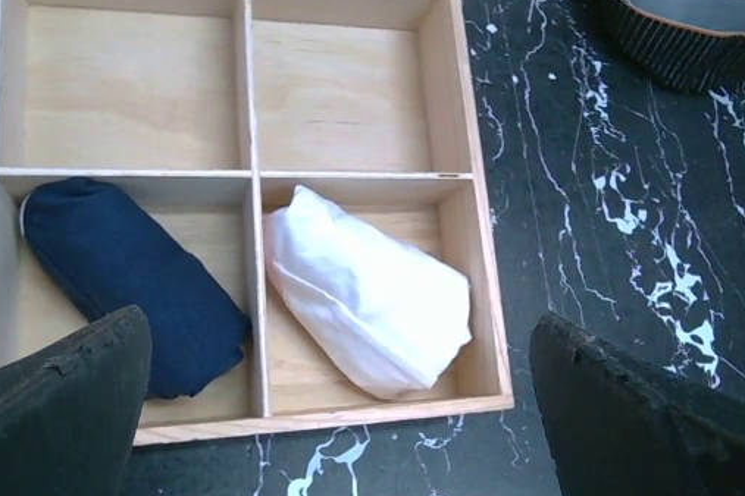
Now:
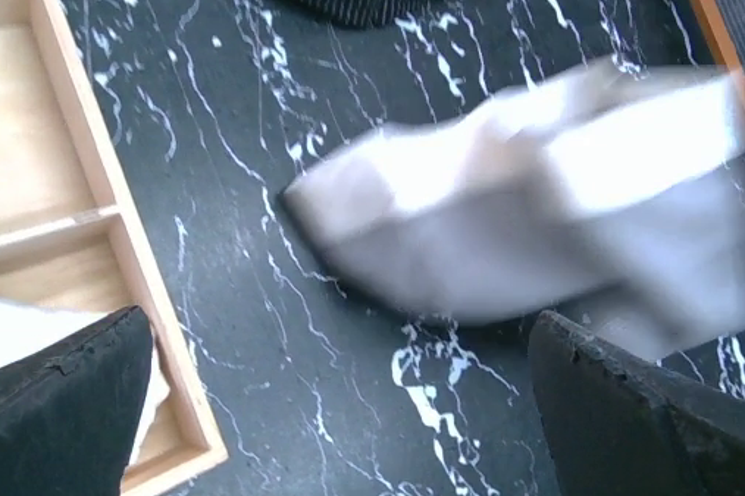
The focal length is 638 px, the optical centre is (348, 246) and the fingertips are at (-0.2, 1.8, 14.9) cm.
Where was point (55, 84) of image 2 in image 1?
[426, 78]
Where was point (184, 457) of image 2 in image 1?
[471, 397]
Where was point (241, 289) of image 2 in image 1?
[531, 283]
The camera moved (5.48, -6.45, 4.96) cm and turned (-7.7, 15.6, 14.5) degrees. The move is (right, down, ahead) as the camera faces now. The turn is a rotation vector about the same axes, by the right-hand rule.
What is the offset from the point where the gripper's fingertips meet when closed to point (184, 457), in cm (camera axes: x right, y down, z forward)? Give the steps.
In image 1: (471, 397)
Lens distortion: small
Without the rotation = (471, 397) rotated by (7.7, -15.6, -14.5) degrees = (318, 294)
Parallax in y = 294 − 457 = -163 px
Pixels from centre = 294 − 246 = 48 px
Depth = (focal length × move down − pixels from centre × move ahead) / parallax = (638 × (-6.45) − 48 × 4.96) / (-163) = (-4115.1 − 238.08) / (-163) = -4353.18 / (-163) = 26.7 cm
Right of the camera = (x − centre x) × depth / focal length = (184 − 348) × 26.7 / 638 = -6.9 cm
Down from the camera = (y − centre y) × depth / focal length = (457 − 246) × 26.7 / 638 = 8.8 cm
Offset = (right, down, depth) − fingertips = (-6.9, 8.8, 26.7) − (-0.2, 1.8, 14.9) = (-6.7, 7.0, 11.8) cm
Between the fingers? no
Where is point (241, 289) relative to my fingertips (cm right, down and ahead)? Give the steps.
In image 1: (531, 283)
Lens distortion: small
Without the rotation = (531, 283) rotated by (7.7, -15.6, -14.5) degrees = (347, 174)
Parallax in y = 174 − 289 = -115 px
Pixels from centre = 174 − 246 = -72 px
Depth = (focal length × move down − pixels from centre × move ahead) / parallax = (638 × (-6.45) − (-72) × 4.96) / (-115) = (-4115.1 − (-357.12)) / (-115) = -3757.98 / (-115) = 32.7 cm
Right of the camera = (x − centre x) × depth / focal length = (241 − 348) × 32.7 / 638 = -5.5 cm
Down from the camera = (y − centre y) × depth / focal length = (289 − 246) × 32.7 / 638 = 2.2 cm
Offset = (right, down, depth) − fingertips = (-5.5, 2.2, 32.7) − (-0.2, 1.8, 14.9) = (-5.3, 0.4, 17.8) cm
Between the fingers? no
